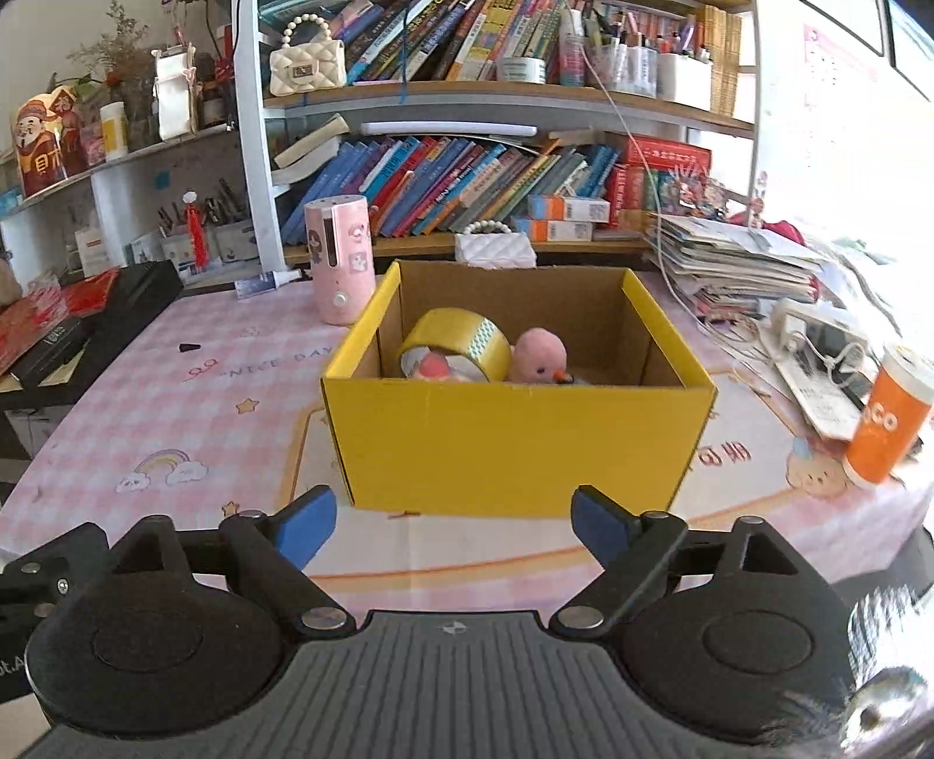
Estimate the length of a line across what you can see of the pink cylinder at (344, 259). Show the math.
True span ≈ 7.8 cm
Opposite edges: (311, 263), (372, 257)
Span in pixels = √((372 - 311)² + (263 - 257)²) = 61 px
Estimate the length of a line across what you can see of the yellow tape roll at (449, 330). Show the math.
True span ≈ 8.5 cm
Opposite edges: (404, 340), (509, 346)
Span in pixels = √((509 - 404)² + (346 - 340)²) = 105 px
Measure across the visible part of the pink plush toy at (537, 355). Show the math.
True span ≈ 4.5 cm
Opposite edges: (512, 355), (566, 355)
Span in pixels = 566 - 512 = 54 px
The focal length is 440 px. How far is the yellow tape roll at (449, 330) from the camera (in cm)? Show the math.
Depth = focal length · true span / span in pixels = 440 · 8.5 / 105 = 35.6 cm
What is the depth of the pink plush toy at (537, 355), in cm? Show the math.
Depth = focal length · true span / span in pixels = 440 · 4.5 / 54 = 36.7 cm
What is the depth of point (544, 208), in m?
0.710
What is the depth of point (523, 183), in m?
0.726
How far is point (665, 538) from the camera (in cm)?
7.9
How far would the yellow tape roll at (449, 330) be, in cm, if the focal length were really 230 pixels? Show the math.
Depth = focal length · true span / span in pixels = 230 · 8.5 / 105 = 18.6 cm
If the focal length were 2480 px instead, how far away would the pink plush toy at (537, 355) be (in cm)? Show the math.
Depth = focal length · true span / span in pixels = 2480 · 4.5 / 54 = 206.7 cm
